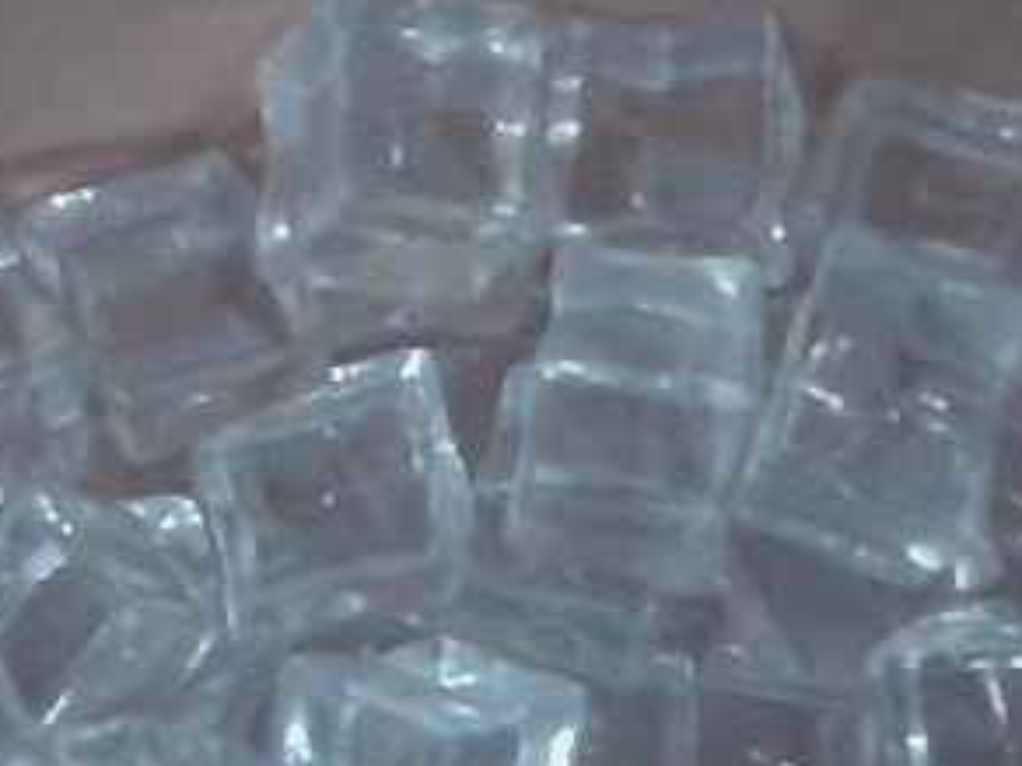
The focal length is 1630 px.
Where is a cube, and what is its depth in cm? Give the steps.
Location: (145, 250)
Endpoints: (118, 179), (231, 420)
Apparent size = √((231 − 118)² + (420 − 179)²) = 266 px
Physical size ≈ 2.5 cm
Distance from the camera = focal length × physical size / apparent size = 1630 × 2.5 / 266 = 15.3 cm
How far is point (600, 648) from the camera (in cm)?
15.4
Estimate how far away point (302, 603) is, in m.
0.15
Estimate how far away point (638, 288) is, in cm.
15.4
